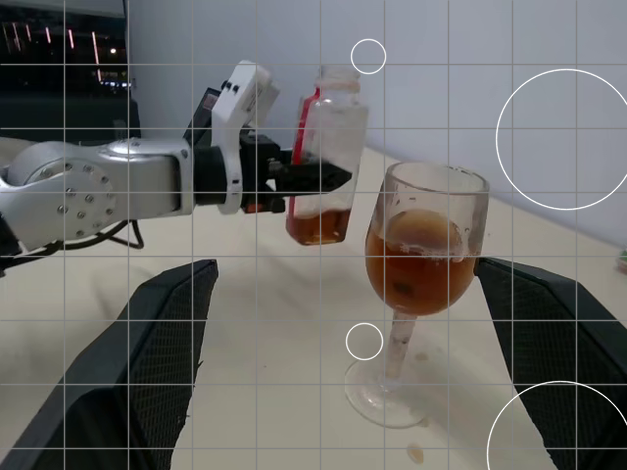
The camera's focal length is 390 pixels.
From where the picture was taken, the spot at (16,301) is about 35.6 cm away.
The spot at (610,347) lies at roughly 6.2 cm from the camera.
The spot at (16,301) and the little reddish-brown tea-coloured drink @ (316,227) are 28.8 cm apart.
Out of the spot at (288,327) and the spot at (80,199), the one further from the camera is the spot at (288,327).
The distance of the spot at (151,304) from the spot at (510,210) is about 71.5 cm.
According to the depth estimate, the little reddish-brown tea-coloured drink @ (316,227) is 37.5 cm from the camera.
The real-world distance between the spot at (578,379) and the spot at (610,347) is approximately 0.8 cm.
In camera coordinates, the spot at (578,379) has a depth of 6.6 cm.
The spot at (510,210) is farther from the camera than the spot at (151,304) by 59.9 cm.
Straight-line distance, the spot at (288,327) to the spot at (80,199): 20.0 cm.
